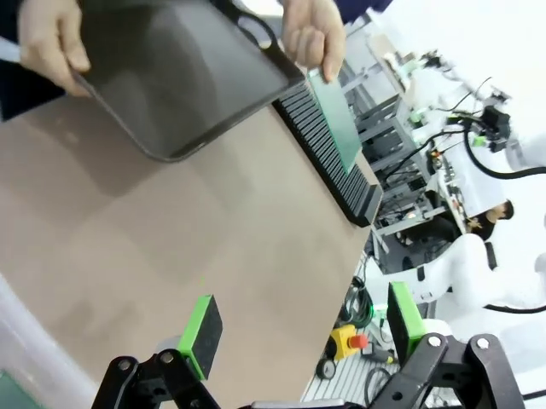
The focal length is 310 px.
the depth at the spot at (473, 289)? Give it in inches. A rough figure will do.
28 in
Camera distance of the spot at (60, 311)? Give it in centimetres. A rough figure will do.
27 cm
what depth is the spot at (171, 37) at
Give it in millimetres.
411 mm
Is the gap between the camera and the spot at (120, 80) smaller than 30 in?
yes
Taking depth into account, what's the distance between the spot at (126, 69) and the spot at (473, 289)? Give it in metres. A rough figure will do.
0.91 m
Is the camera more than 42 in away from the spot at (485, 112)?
no
